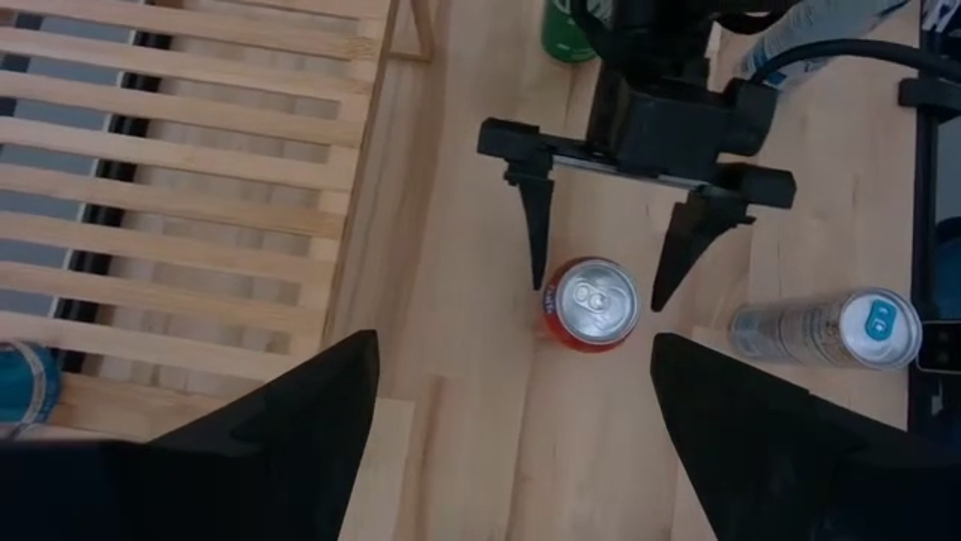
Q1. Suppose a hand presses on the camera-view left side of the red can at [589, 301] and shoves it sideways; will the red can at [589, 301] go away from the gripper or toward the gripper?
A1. away from the gripper

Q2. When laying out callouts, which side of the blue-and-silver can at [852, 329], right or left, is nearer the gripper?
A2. left

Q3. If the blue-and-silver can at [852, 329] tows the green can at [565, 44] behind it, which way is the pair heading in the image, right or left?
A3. right

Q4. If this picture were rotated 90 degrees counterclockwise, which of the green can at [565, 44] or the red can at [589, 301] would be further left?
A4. the green can

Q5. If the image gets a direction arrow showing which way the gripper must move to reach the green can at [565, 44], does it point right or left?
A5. right

